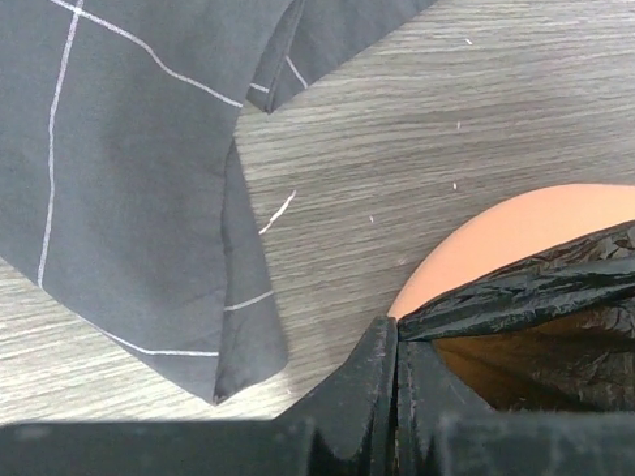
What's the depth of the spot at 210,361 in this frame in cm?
Around 21.0 cm
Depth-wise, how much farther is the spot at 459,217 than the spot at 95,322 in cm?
Around 5.4 cm
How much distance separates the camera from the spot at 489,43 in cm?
Around 24.6 cm
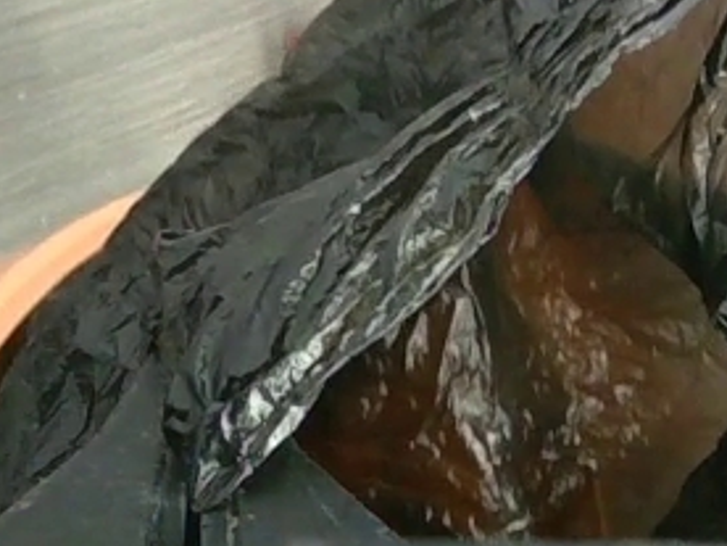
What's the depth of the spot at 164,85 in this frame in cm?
Around 56.2 cm
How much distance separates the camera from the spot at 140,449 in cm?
Around 10.1 cm
